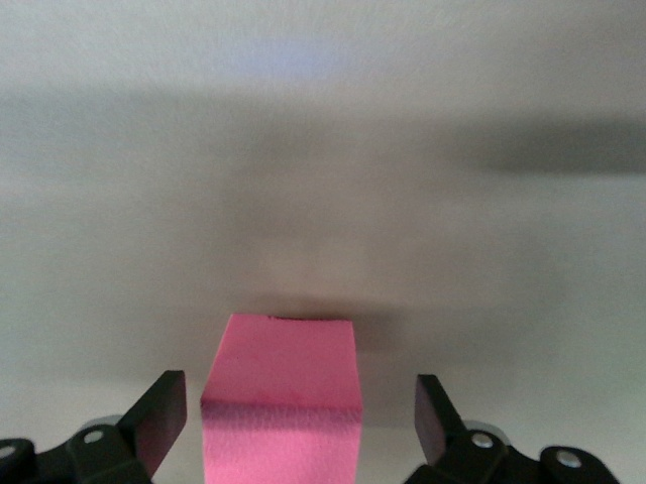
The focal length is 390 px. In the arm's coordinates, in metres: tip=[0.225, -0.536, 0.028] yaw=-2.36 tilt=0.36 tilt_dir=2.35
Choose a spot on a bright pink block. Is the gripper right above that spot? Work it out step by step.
Bright pink block: pixel (283, 353)
Going straight down, the gripper lands at: (301, 394)
Offset right in the image ≈ -0.008 m
Offset up in the image ≈ 0.015 m
Image right, in the arm's axes = (cos(yaw), sin(yaw)) = (cos(-2.36), sin(-2.36)) = (-0.710, -0.704)
Image up, in the arm's axes = (-sin(yaw), cos(yaw)) = (0.704, -0.710)
Move = offset right × image right + offset up × image up = -0.008 × (-0.710, -0.704) + 0.015 × (0.704, -0.710) = (0.016, -0.005) m
New position = tip + move = (0.225, -0.536) + (0.016, -0.005) = (0.241, -0.541) m
Length of the move = √(0.016² + (-0.005)²) = 0.017 m
Lined up (within 0.02 m)? 0.017 < 0.02, so yes
